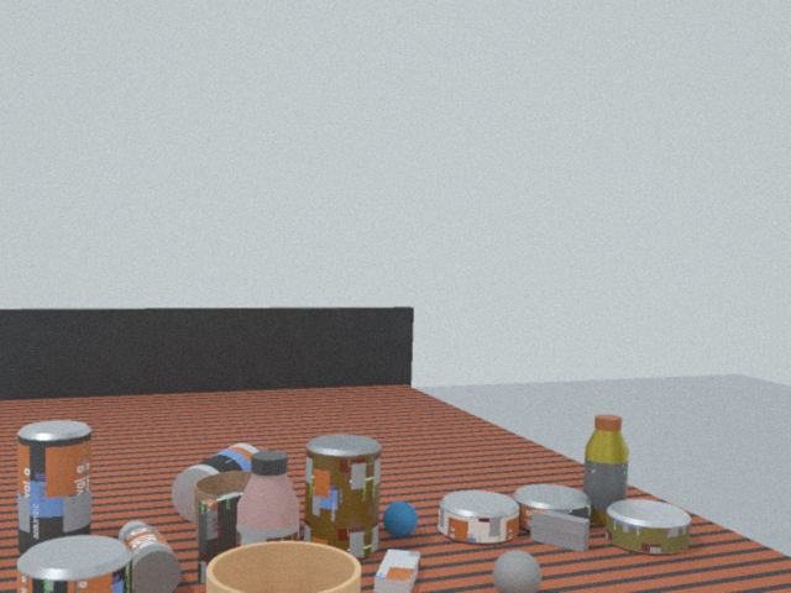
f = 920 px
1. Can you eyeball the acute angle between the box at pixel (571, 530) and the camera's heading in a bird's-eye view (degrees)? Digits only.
56
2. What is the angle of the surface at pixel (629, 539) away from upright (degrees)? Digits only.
0
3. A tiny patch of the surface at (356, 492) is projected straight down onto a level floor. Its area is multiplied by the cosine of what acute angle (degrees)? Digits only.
90
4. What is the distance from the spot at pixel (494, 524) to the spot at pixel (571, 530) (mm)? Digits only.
78
